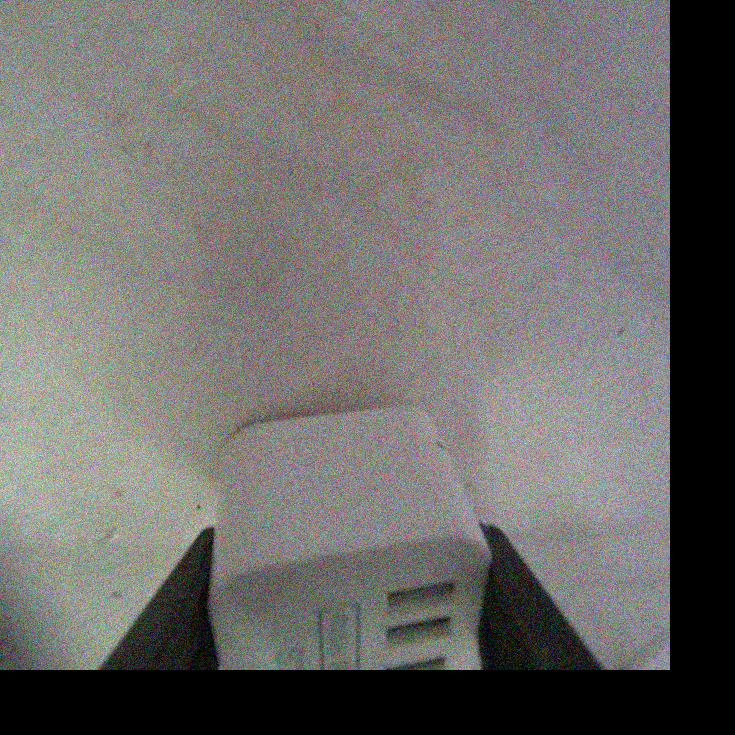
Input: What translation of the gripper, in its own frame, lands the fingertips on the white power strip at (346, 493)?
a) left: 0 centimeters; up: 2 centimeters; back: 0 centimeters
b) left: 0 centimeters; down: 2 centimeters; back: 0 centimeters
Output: a
